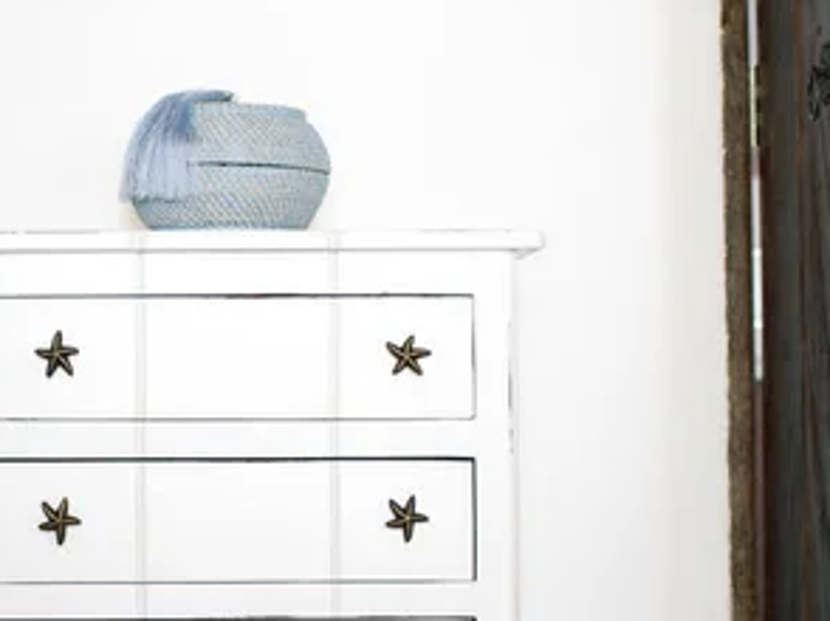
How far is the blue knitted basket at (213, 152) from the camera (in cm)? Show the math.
Edges: (123, 162), (331, 164)
Real size ≈ 28.9 cm
Apparent size = sqrt((331 - 123)^2 + (164 - 162)^2) = 208 px
Focal length ≈ 1960 px
Distance = focal length * real size / apparent size = 1960 * 28.9 / 208 = 272.3 cm
